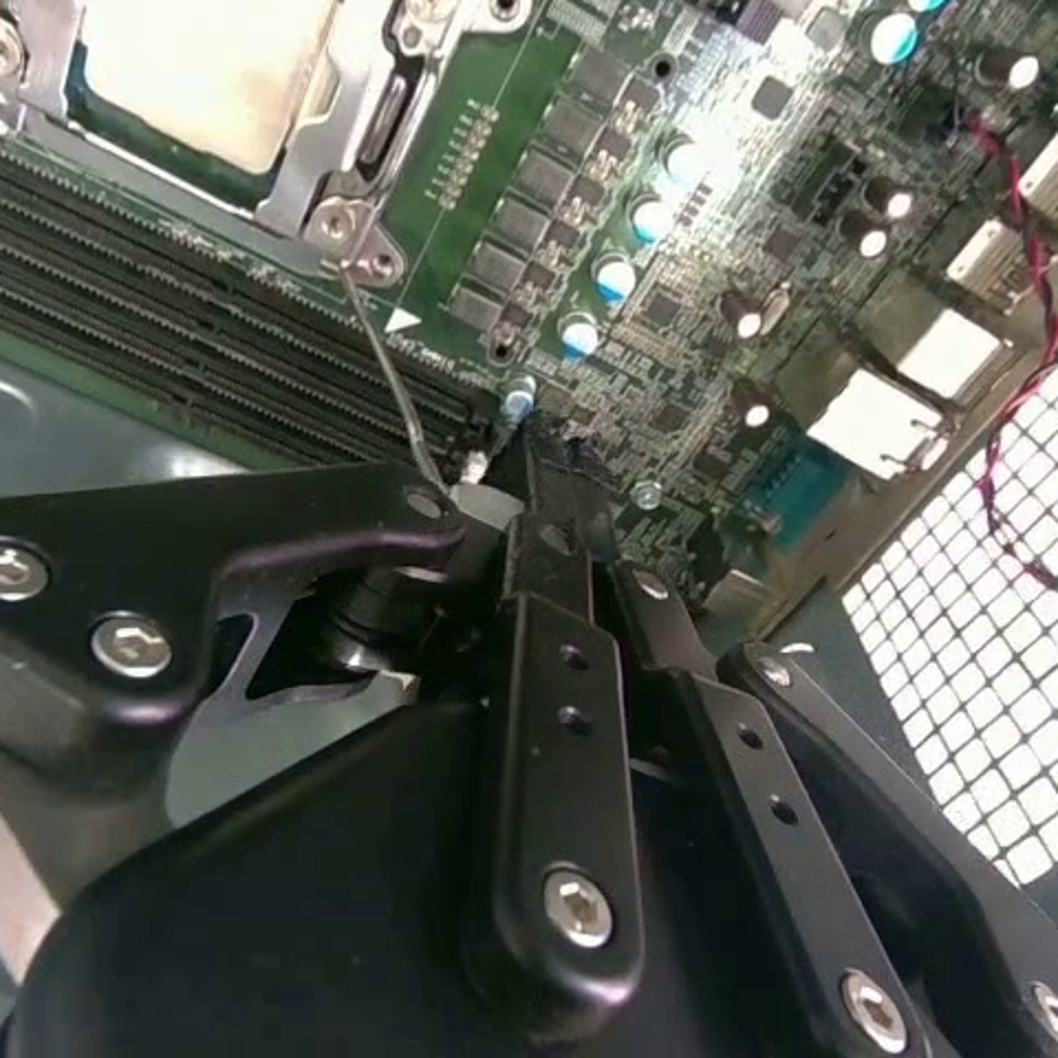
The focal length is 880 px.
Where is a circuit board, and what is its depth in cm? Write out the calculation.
Pixel: (552, 126)
Endpoints: (456, 53), (872, 298)
Size in pixels = √((872 - 456)² + (298 - 53)²) = 483 px
Real size ≈ 10.1 cm
Distance from the camera = focal length × real size / size in pixels = 880 × 10.1 / 483 = 18.4 cm
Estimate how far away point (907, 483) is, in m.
0.182
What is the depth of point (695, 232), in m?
0.184
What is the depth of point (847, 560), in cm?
19.0
